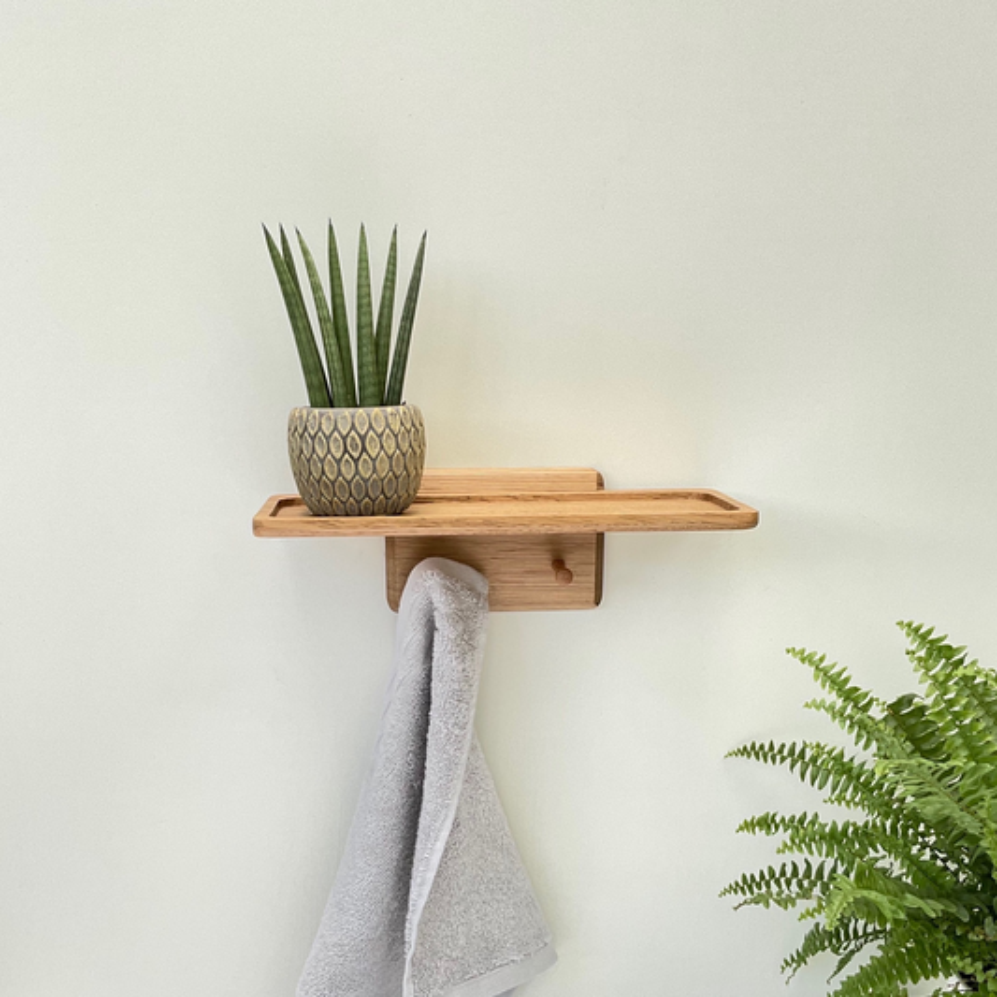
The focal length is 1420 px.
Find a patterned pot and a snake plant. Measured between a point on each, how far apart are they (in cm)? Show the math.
Patterned pot: at (358, 459), depth ≈ 108.6 cm
Snake plant: at (337, 324), depth ≈ 112.5 cm
Gap in the image plane ≈ 11.0 cm
Depth gap = 112.5 - 108.6 = 3.9 cm
Total distance = √(gap in the image plane² + depth gap²) = √(11.0² + 3.9²) = 11.7 cm
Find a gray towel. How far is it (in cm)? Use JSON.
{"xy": [429, 827], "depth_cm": 117.8}
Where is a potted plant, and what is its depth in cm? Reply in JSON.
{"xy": [350, 406], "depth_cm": 111.8}
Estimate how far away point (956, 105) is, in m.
1.23
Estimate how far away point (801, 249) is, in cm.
124.3
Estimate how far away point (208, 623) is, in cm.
124.8
